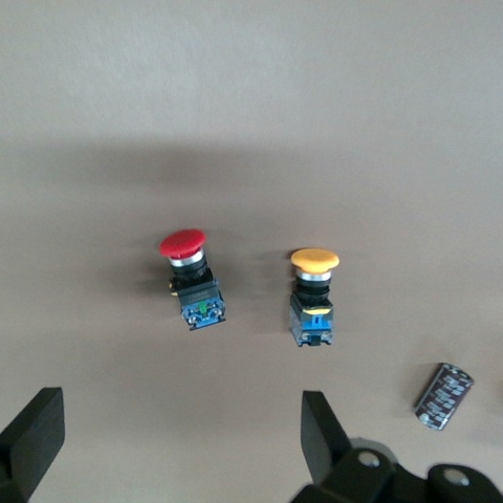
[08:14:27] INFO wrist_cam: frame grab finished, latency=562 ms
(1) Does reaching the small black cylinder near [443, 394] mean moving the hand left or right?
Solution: Right!
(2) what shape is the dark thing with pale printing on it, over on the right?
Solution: a short cylinder
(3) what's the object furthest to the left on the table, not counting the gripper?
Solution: it's a push button switch with a red mushroom-shaped top.
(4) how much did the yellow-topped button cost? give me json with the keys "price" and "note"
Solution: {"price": null, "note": "can't tell the price from a photo"}
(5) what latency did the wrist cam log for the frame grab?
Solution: the log shows a latency of 562 ms.
